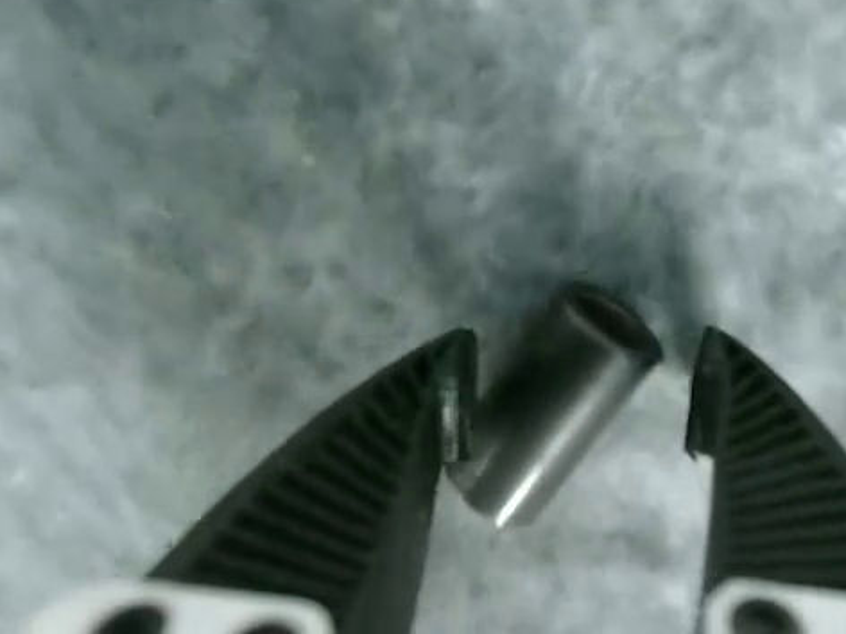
how long is the short dark metal cylindrical sleeve seen at [554, 416]
A) 0.9 inches B) 1.4 inches
=> B) 1.4 inches
Set the gripper width for the short dark metal cylindrical sleeve seen at [554, 416]: how wide is it? (Unit: inches)
=> 0.6 inches
how far away is the short dark metal cylindrical sleeve seen at [554, 416] from the camera in this shot
A) 20.6 inches B) 43.7 inches C) 4.6 inches D) 9.7 inches
=> C) 4.6 inches
